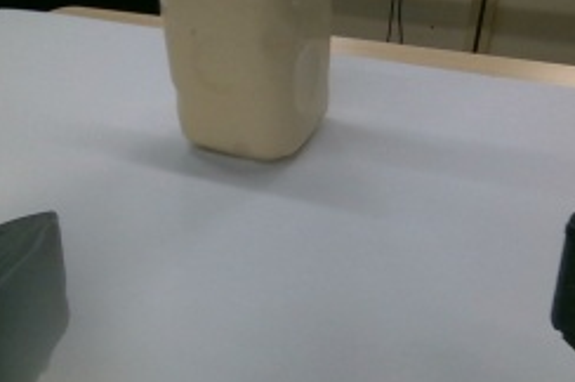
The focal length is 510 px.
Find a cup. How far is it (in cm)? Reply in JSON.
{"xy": [246, 45], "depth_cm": 26.5}
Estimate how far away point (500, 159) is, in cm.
30.0
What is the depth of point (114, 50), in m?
0.494
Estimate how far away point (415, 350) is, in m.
0.196
